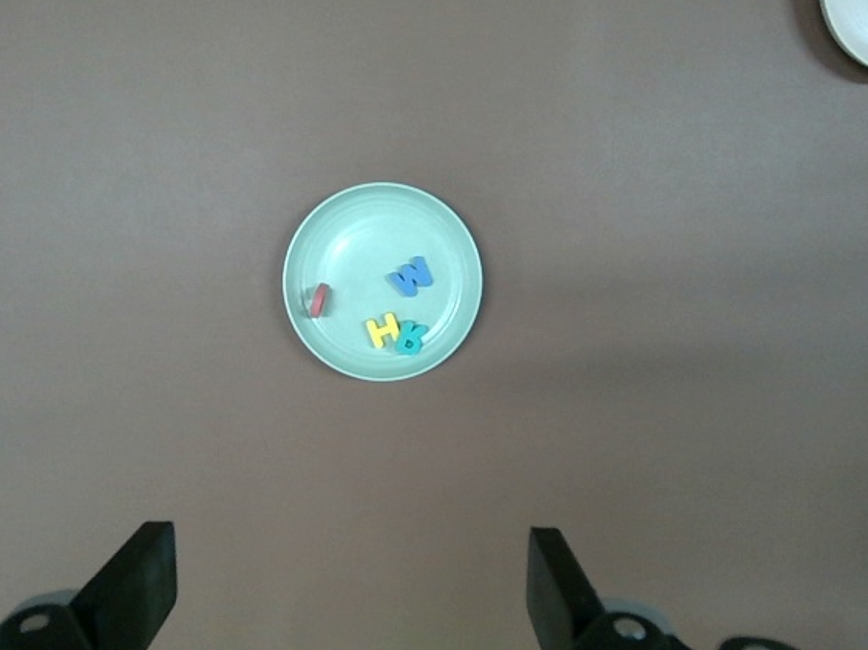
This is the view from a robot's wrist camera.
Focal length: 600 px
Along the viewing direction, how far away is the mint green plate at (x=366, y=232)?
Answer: About 61.1 cm from the camera.
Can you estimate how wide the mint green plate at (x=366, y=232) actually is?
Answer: About 19.9 cm across.
